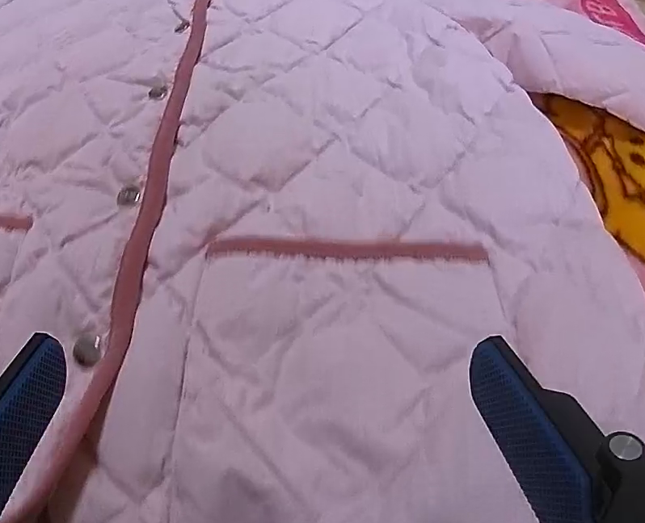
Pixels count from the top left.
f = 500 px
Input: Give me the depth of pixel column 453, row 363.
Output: about 209 mm
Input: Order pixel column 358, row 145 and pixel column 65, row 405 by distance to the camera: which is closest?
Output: pixel column 65, row 405
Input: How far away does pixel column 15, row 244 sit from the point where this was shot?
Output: about 228 mm
